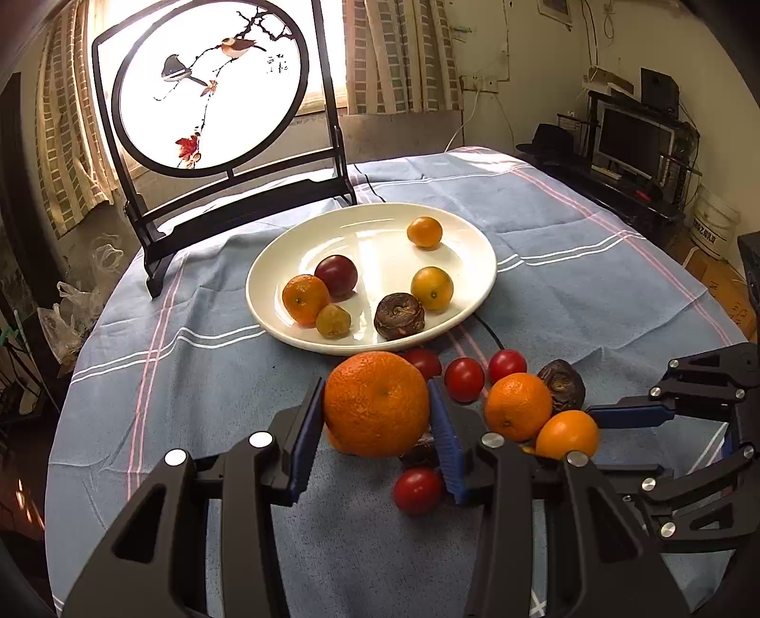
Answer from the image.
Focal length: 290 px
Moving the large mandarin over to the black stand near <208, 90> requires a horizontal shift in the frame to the left.
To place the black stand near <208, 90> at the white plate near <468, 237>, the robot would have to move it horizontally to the right in the image.
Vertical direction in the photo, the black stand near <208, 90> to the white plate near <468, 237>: down.
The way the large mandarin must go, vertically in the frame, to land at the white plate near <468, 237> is up.
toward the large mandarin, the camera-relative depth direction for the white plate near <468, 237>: closer
